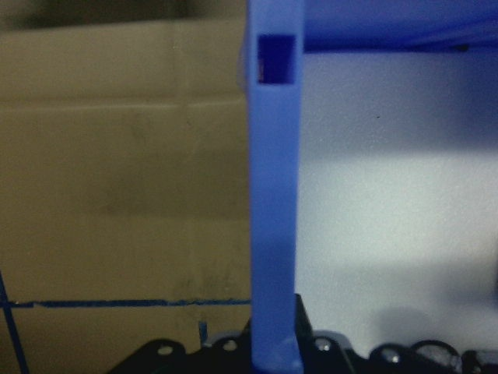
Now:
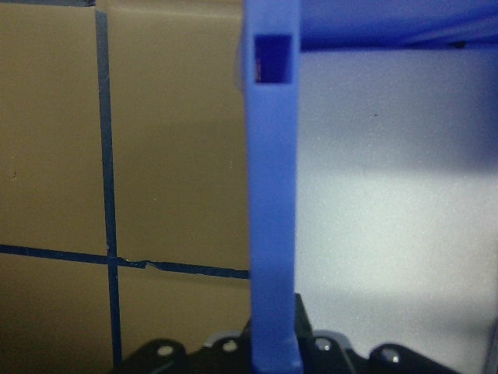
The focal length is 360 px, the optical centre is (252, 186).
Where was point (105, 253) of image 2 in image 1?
out of view
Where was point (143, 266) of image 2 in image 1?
[32, 306]
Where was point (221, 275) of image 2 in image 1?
[95, 307]
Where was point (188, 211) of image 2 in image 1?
[57, 259]
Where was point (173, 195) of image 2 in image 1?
[42, 248]
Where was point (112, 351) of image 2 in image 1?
out of view
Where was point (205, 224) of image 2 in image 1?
[73, 268]
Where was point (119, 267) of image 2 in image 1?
[12, 309]
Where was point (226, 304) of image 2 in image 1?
[104, 329]
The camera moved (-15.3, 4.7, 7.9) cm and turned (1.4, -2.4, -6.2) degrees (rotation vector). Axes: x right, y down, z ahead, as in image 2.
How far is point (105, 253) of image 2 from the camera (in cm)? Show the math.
In image 1: out of view, so can't triangulate
Estimated depth: about 35.8 cm
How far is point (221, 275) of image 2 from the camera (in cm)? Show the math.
In image 1: (95, 307)
Lens distortion: small
Without the rotation = (95, 307) rotated by (-1.4, 2.4, 6.2) degrees = (99, 298)
Disparity in x = 99 - 221 = -122 px
Pixels from centre = 99 - 252 = -153 px
Depth = (focal length * move right - pixels from centre * move ahead) / disparity = (360 * (-15.3) - (-153) * 7.9) / (-122) = (-5508 - (-1208.7)) / (-122) = -4299.3 / (-122) = 35.2 cm
